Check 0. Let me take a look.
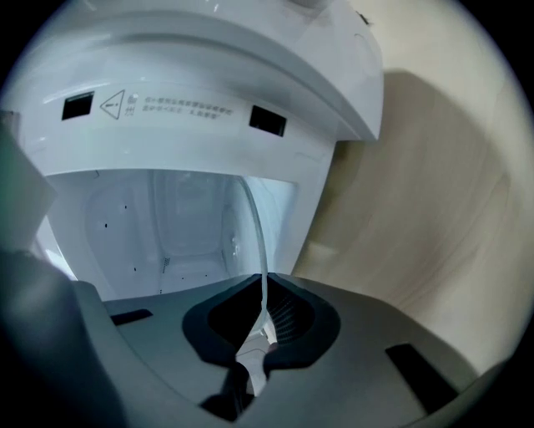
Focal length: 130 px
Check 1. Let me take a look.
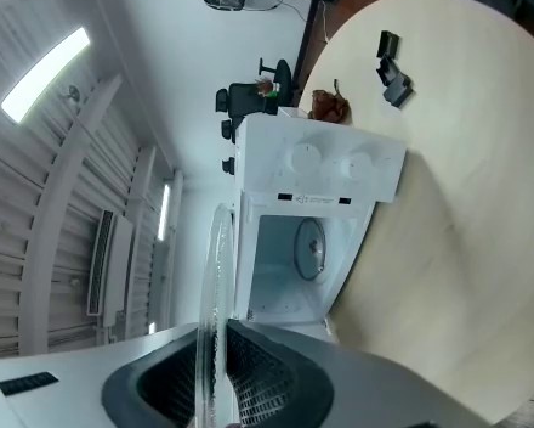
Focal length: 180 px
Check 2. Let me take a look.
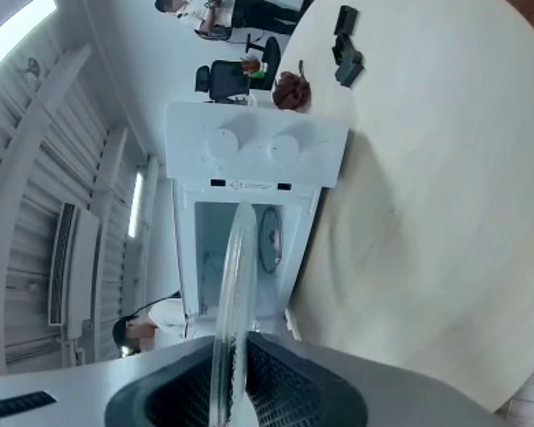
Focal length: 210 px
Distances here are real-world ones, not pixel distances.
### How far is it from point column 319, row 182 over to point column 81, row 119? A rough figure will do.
360 cm

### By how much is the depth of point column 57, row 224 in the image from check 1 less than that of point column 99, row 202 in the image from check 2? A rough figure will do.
164 cm

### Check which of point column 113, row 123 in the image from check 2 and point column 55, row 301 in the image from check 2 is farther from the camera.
Point column 113, row 123 in the image from check 2

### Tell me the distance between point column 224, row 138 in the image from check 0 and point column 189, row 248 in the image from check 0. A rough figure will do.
36 cm

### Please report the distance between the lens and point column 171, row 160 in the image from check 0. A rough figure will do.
5 cm

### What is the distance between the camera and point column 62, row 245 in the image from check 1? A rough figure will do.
128 cm

